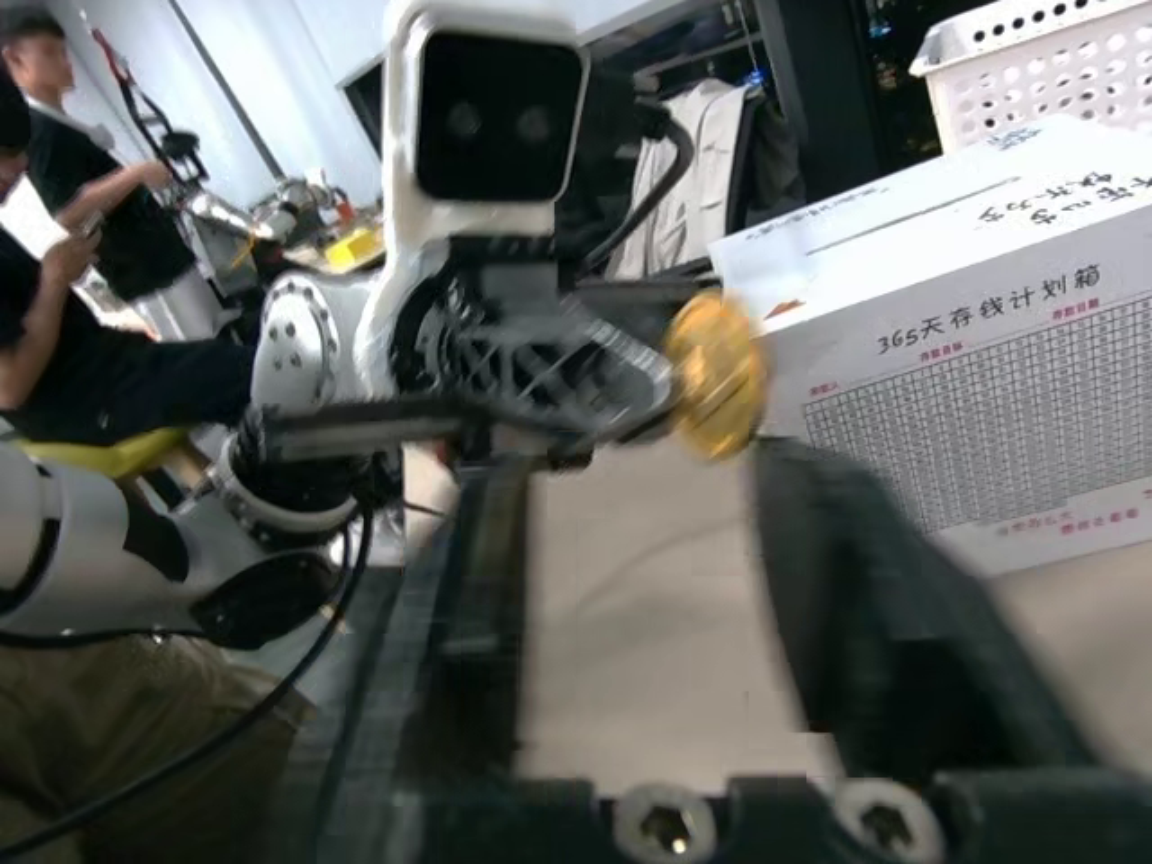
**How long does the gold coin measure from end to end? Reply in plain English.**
About 28 mm.

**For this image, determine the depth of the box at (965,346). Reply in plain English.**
265 mm.

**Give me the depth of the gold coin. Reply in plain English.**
Approximately 114 mm.

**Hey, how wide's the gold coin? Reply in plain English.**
Best guess: 14 mm.

